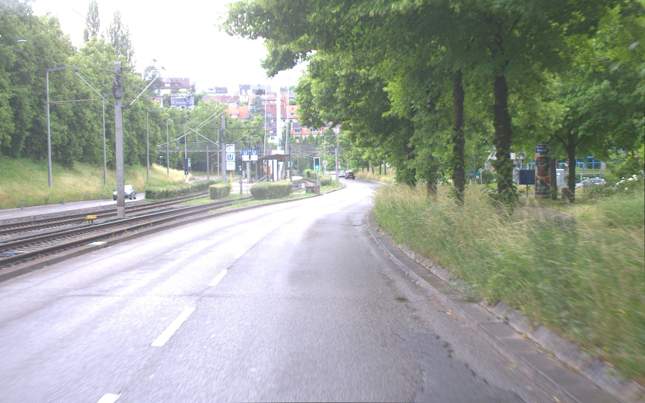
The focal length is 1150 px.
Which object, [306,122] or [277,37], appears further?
[306,122]

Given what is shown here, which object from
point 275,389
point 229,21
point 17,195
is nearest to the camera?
point 275,389

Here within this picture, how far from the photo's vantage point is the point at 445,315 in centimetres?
1408

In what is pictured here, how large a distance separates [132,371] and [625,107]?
4994 centimetres

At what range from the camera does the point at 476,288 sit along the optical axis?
14.7 metres

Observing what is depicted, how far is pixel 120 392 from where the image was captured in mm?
8551

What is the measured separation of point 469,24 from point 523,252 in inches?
246

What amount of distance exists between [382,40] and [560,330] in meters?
11.5

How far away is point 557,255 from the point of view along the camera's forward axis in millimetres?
10248

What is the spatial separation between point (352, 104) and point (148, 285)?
84.5ft

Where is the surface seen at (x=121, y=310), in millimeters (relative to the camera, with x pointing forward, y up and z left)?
(13985, -1361, 2415)

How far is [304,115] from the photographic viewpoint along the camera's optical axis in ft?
178

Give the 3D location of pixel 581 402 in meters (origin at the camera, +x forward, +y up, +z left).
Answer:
(8.03, -1.42, -1.82)

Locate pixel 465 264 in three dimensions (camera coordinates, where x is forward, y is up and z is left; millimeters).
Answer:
(16729, -973, -2110)

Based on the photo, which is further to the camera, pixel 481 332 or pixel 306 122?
pixel 306 122

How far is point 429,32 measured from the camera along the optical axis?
1814 centimetres

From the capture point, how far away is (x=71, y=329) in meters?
12.3

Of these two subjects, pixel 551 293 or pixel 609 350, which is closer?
pixel 609 350

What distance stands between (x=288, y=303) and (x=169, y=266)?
6.69 metres

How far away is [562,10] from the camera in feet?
57.0

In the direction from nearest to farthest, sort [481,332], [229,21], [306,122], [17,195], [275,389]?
[275,389] → [481,332] → [229,21] → [306,122] → [17,195]

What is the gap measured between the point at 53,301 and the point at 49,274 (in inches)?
174

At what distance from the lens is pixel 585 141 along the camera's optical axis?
61622mm
